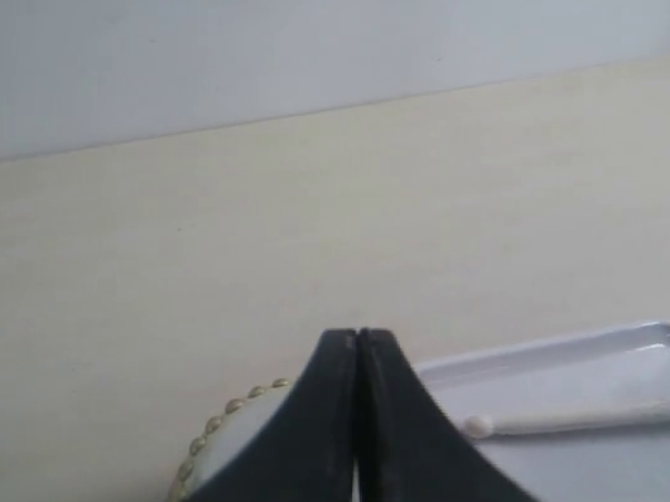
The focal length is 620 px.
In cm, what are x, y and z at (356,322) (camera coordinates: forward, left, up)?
(47.5, -1.6, -5.4)

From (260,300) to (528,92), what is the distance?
440 mm

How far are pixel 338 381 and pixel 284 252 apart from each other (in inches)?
16.69

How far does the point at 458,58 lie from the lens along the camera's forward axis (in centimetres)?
67.0

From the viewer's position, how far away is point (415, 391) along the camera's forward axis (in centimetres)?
9.3

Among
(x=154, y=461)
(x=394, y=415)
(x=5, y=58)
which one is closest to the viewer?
(x=394, y=415)

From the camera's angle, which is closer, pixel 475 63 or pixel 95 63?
pixel 95 63

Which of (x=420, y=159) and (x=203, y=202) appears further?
(x=420, y=159)

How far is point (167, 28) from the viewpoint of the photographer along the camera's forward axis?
52.0cm

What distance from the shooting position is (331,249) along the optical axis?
524mm

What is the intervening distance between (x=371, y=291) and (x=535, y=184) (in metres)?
0.224

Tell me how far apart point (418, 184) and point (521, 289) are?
0.146 meters

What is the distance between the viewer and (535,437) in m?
0.423

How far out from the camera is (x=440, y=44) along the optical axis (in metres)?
0.645

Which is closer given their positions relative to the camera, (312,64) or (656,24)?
(312,64)

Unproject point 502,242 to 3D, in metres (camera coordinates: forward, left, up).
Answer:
(0.547, -0.149, 0.007)

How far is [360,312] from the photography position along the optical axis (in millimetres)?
481

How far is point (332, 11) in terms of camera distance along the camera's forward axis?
0.566 meters

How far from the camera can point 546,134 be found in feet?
2.195

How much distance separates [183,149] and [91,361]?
236 millimetres

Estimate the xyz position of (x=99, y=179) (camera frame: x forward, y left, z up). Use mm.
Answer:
(555, 208, 63)

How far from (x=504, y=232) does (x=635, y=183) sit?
173mm

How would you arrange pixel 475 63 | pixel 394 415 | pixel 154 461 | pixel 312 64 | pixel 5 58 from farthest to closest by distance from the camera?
pixel 475 63 > pixel 312 64 > pixel 5 58 > pixel 154 461 > pixel 394 415
